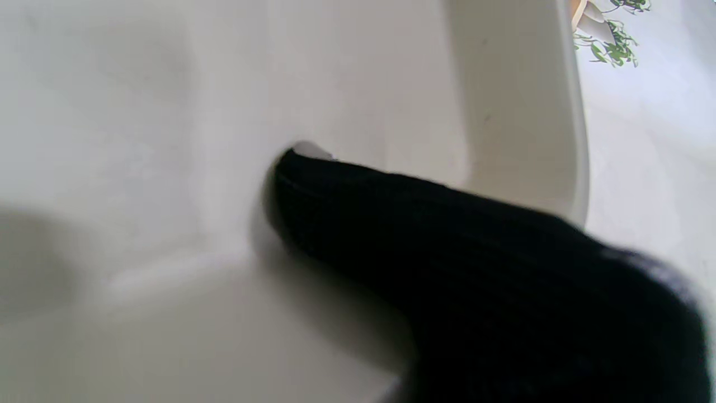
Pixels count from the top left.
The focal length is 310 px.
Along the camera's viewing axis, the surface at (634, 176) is 0.31 metres out.
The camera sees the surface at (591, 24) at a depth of 0.42 metres.
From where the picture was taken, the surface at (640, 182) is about 0.31 metres away.
